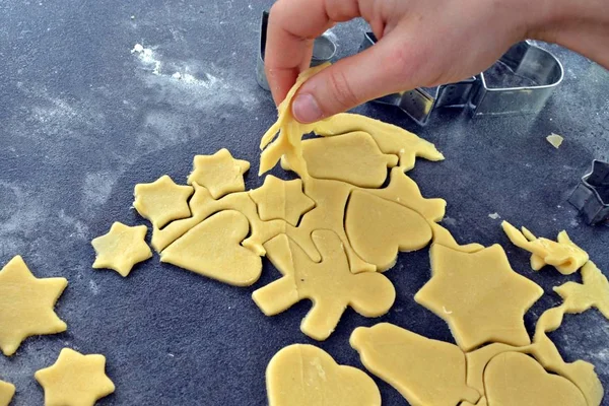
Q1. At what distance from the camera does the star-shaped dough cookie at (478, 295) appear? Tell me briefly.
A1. About 439 mm from the camera.

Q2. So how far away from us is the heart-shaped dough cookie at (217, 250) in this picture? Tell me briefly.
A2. Estimated at 441 mm.

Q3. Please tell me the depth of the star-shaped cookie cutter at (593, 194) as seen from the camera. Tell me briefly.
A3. Depth: 478 mm.

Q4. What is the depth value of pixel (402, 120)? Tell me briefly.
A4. Approximately 518 mm.

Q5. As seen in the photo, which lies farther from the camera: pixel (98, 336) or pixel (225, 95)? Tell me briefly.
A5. pixel (225, 95)

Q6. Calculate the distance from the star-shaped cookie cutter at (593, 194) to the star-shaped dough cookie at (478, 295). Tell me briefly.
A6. roughly 92 mm

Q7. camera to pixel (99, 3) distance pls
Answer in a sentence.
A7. It's 554 mm away.

